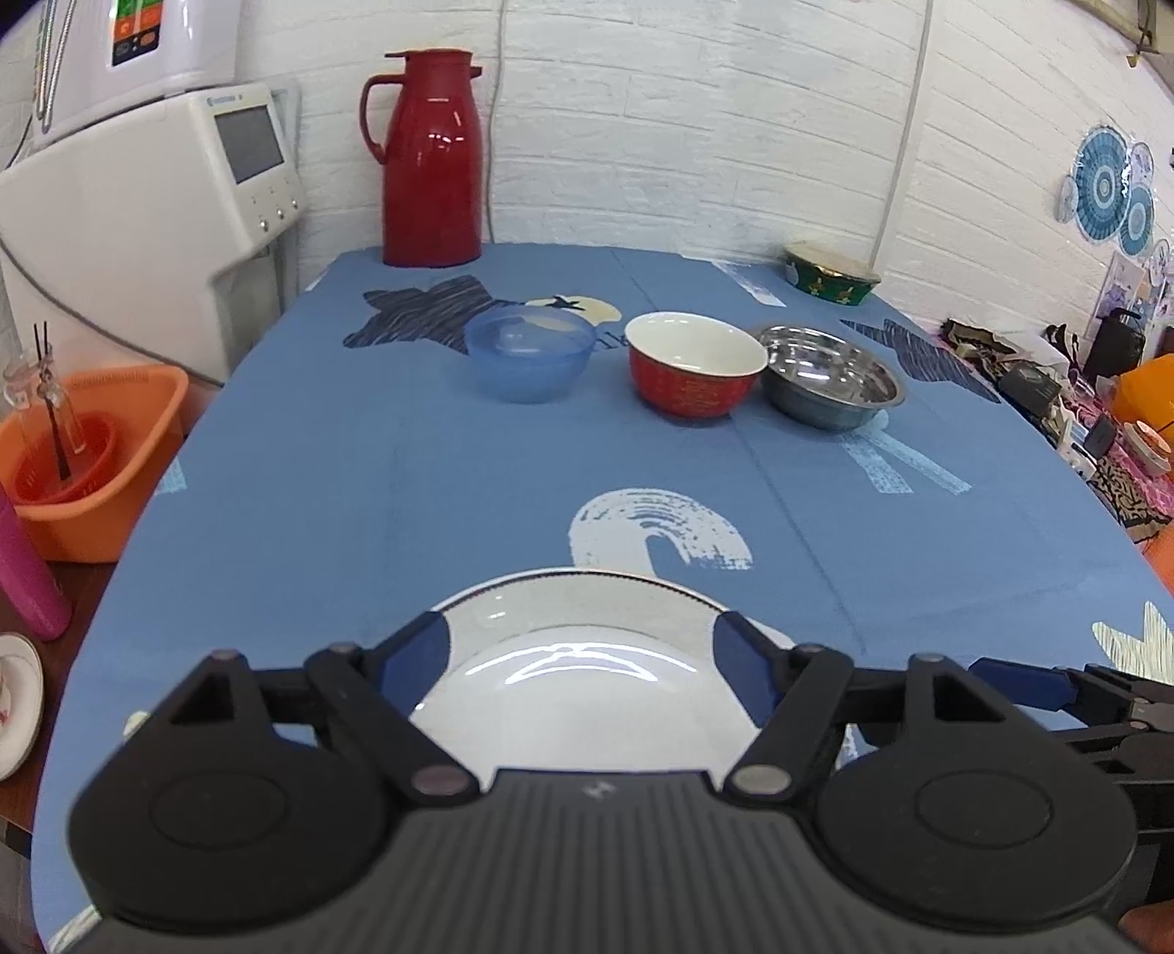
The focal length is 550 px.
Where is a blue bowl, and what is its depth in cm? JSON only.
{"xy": [527, 336], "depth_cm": 43.7}
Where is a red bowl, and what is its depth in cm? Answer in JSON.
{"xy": [698, 346], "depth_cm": 43.8}
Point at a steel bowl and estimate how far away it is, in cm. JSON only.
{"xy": [808, 395], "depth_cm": 39.1}
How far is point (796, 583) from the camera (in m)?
0.293
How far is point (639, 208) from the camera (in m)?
0.748
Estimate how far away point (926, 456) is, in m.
0.423
